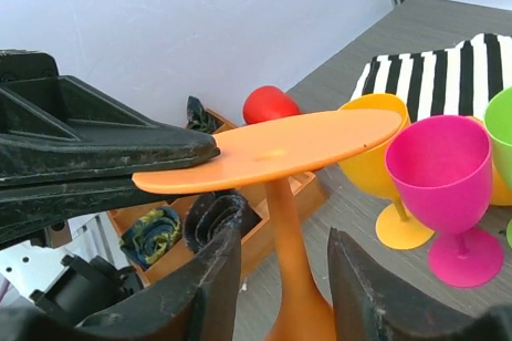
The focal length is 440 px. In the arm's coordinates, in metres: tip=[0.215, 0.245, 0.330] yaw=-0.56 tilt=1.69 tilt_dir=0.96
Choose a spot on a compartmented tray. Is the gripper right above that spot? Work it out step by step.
Compartmented tray: at (257, 244)
Where the gripper would land: (282, 239)
Gap right in the picture ≈ -0.161 m
Gap up in the picture ≈ 0.267 m
Picture right, in the arm's axes = (cos(yaw), sin(yaw)) = (cos(-0.56), sin(-0.56)) = (0.847, -0.531)
Picture up, in the arm's axes = (-sin(yaw), cos(yaw)) = (0.531, 0.847)
Move = gap right × picture right + gap up × picture up = -0.161 × (0.847, -0.531) + 0.267 × (0.531, 0.847) = (0.005, 0.312) m
Target = tip + move = (0.215, 0.245) + (0.005, 0.312) = (0.220, 0.557) m
Distance to move = √(0.005² + 0.312²) = 0.312 m
Lined up (within 0.02 m)? 0.312 ≥ 0.02, so no
